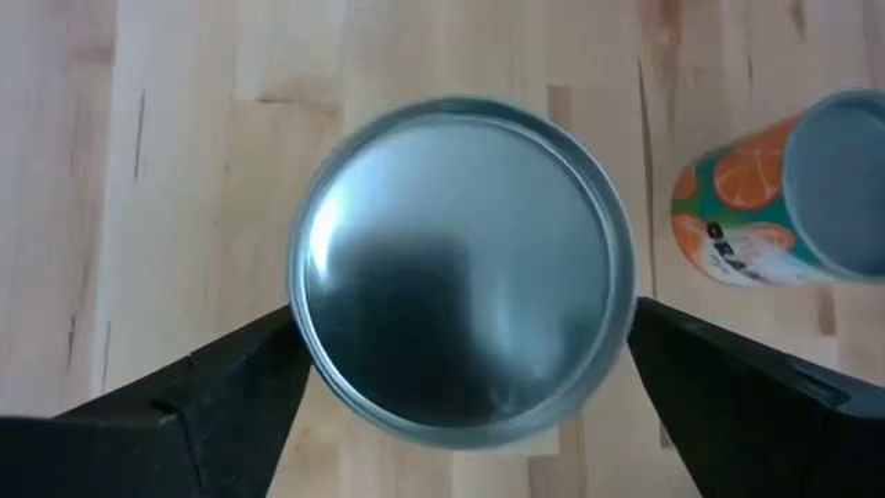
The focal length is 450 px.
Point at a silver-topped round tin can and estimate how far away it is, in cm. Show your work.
Location: (461, 270)
Edge pixels: (461, 98), (461, 447)
Size in pixels = 447 - 98 = 349 px
True size ~ 7.0 cm
Depth = focal length * true size / size in pixels = 450 * 7.0 / 349 = 9.0 cm
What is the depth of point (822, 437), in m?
0.06
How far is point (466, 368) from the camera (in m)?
0.09
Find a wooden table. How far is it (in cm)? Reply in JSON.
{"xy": [181, 165], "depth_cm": 17.7}
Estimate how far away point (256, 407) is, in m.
0.08
